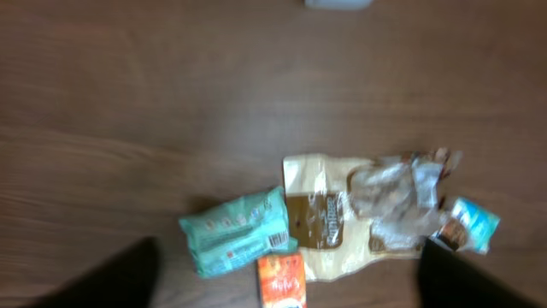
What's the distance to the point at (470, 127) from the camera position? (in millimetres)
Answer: 392 millimetres
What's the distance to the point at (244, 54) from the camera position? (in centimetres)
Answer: 32.6 centimetres
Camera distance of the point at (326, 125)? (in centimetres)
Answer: 34.8 centimetres
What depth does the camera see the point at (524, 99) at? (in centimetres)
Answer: 41.0 centimetres
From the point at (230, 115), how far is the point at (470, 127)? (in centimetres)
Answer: 33.8 centimetres
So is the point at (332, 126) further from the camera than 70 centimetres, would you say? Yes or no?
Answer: No
